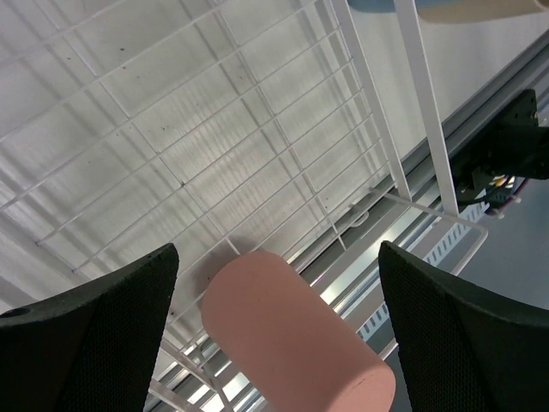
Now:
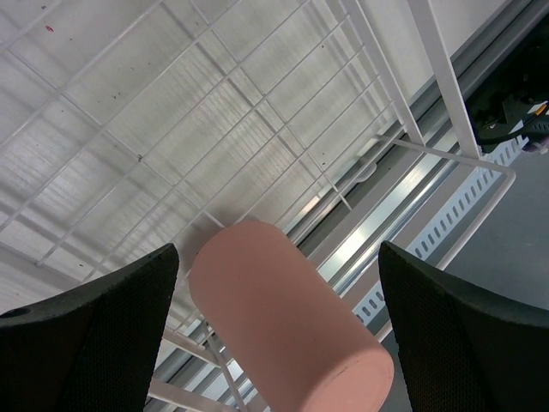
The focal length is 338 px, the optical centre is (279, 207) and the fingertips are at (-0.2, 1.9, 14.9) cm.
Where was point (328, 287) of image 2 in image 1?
[330, 309]
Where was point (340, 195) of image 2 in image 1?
[339, 236]
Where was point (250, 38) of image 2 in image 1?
[283, 99]
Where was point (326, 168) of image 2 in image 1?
[329, 212]
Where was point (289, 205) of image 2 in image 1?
[295, 241]
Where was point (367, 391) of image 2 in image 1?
[373, 406]
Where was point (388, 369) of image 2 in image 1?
[390, 387]
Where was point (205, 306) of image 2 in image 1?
[214, 326]
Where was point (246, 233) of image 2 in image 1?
[257, 261]
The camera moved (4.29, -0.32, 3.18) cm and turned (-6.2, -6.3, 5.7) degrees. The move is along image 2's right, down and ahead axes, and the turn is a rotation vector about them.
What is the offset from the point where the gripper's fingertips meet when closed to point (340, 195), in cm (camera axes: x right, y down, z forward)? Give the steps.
In image 1: (339, 236)
Lens distortion: small
With the camera's turn undone = (339, 236) rotated by (6.2, 6.3, -5.7) degrees = (379, 192)
Shift in x = 379 - 340 = 39 px
Pixels from centre = 379 - 279 = 100 px
Depth = (focal length * move right - pixels from centre * move ahead) / shift = (338 * 4.29 - 100 * 3.18) / 39 = (1450.02 - 318) / 39 = 1132.02 / 39 = 29.0 cm
Right of the camera = (x - centre x) * depth / focal length = (340 - 279) * 29.0 / 338 = 5.2 cm
Down from the camera = (y - centre y) * depth / focal length = (195 - 207) * 29.0 / 338 = -1.0 cm
From the fingertips = (right, down, depth) - fingertips = (5.2, -1.0, 29.0) - (-0.2, 1.9, 14.9) = (5.4, -2.9, 14.1) cm
Would the fingertips close on that exact spot? no
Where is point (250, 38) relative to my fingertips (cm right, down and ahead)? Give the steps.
In image 1: (283, 99)
Lens distortion: small
With the camera's turn undone = (283, 99) rotated by (6.2, 6.3, -5.7) degrees = (308, 55)
Shift in x = 308 - 250 = 58 px
Pixels from centre = 308 - 279 = 29 px
Depth = (focal length * move right - pixels from centre * move ahead) / shift = (338 * 4.29 - 29 * 3.18) / 58 = (1450.02 - 92.22) / 58 = 1357.8 / 58 = 23.4 cm
Right of the camera = (x - centre x) * depth / focal length = (250 - 279) * 23.4 / 338 = -2.0 cm
Down from the camera = (y - centre y) * depth / focal length = (38 - 207) * 23.4 / 338 = -11.7 cm
From the fingertips = (right, down, depth) - fingertips = (-2.0, -11.7, 23.4) - (-0.2, 1.9, 14.9) = (-1.8, -13.6, 8.5) cm
Would the fingertips close on that exact spot? no
